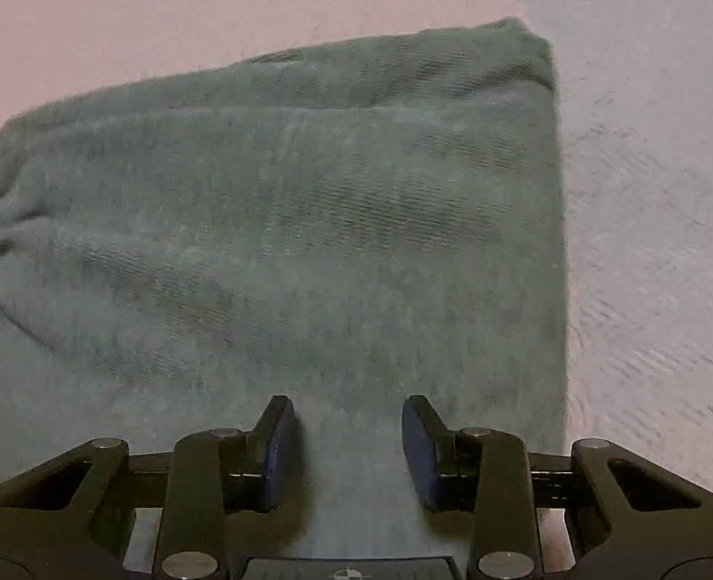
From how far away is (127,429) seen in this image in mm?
151

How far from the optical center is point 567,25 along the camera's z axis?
0.28 metres

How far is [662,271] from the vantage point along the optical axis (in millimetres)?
197

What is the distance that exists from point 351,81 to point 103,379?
0.15 meters

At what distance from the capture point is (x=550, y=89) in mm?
213

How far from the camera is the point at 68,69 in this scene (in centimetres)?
34.0

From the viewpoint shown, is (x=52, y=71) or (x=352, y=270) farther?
(x=52, y=71)

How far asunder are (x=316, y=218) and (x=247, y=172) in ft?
0.12

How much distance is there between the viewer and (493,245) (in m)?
0.18

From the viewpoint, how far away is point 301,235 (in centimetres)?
18.3

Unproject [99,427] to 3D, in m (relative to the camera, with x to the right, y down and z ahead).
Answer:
(-0.081, 0.044, 0.151)

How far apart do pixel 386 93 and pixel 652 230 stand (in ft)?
0.43

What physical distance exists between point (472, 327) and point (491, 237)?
0.109ft

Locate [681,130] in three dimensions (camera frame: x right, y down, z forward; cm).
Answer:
(16.9, -8.1, 23.0)

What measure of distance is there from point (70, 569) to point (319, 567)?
3.1cm

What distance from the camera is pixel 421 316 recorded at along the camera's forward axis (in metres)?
0.17

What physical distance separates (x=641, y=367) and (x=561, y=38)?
203 millimetres

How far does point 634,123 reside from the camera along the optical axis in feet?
0.78

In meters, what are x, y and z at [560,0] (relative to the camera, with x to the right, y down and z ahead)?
(0.137, -0.190, 0.297)

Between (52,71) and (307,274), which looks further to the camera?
(52,71)

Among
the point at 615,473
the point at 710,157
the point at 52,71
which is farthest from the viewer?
the point at 52,71

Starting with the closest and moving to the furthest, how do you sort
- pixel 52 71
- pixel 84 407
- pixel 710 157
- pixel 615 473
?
pixel 615 473
pixel 84 407
pixel 710 157
pixel 52 71

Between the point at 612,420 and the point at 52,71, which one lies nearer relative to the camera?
the point at 612,420
